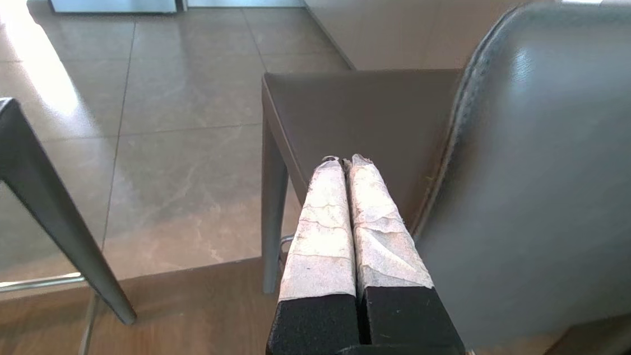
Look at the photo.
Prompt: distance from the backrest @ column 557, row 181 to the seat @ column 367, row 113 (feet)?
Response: 1.0 ft

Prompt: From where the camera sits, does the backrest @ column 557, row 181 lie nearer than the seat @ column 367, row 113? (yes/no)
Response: yes

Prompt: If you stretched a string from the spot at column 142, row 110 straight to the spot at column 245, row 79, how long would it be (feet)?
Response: 1.5 ft

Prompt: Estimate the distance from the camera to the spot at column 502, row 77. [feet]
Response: 0.4 ft

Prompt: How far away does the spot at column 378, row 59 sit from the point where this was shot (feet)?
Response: 4.0 ft

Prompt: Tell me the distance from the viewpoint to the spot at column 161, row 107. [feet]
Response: 4.4 ft

